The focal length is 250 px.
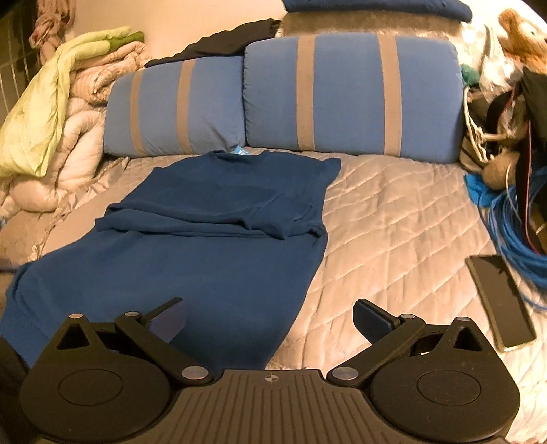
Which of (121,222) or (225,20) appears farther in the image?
(225,20)

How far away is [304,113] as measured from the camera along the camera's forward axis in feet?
1.883

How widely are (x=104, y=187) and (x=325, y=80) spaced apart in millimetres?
717

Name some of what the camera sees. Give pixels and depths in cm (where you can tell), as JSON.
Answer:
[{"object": "black phone", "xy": [501, 300]}, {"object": "quilted grey bedspread", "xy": [392, 222], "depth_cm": 37.7}, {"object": "blue T-shirt", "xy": [205, 239], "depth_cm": 39.8}]

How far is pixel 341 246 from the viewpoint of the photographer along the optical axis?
351 millimetres

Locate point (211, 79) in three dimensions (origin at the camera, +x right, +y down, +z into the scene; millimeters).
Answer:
(-174, -461, 627)

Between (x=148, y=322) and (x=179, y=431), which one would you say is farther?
(x=148, y=322)

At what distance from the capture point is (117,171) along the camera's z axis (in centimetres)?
74.3

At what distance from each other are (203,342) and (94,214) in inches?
21.16

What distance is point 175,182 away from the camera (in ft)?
1.805

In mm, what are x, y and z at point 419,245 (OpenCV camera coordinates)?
(216, 8, 332)

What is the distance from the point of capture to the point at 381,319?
0.097 m

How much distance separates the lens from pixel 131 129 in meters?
0.731

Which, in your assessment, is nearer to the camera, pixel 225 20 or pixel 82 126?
pixel 82 126

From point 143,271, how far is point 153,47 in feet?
3.816

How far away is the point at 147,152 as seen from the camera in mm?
785

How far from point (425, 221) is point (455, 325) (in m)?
0.353

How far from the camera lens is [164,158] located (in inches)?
30.72
